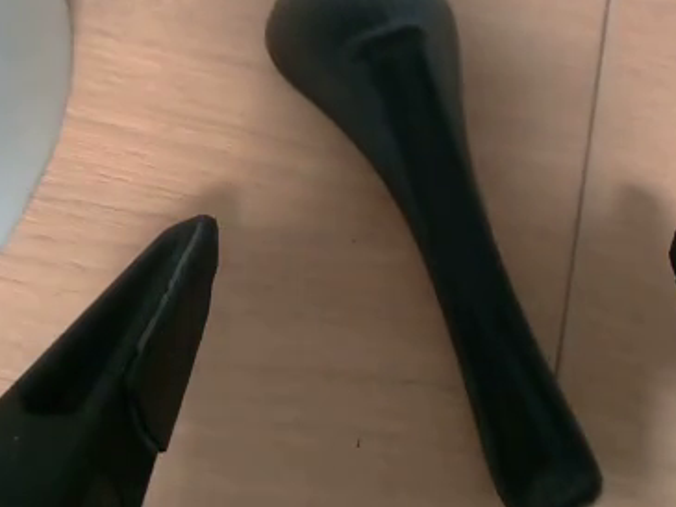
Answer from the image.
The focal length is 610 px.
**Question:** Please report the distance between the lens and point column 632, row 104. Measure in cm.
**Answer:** Close to 14.4 cm.

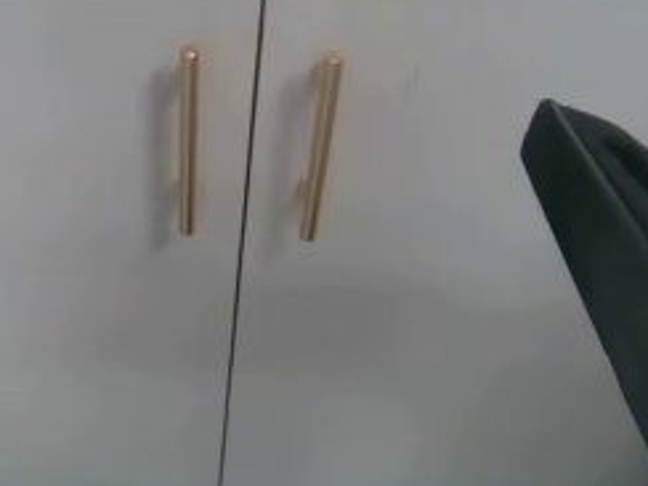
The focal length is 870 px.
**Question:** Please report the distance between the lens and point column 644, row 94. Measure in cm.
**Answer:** Close to 50.2 cm.

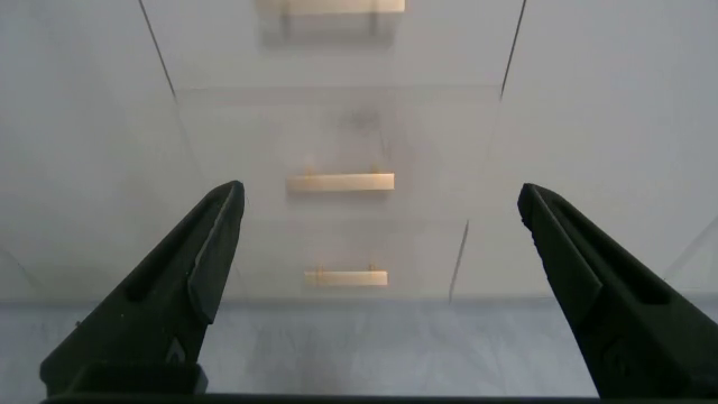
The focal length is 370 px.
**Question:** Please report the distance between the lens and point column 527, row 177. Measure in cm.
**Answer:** Close to 53.1 cm.

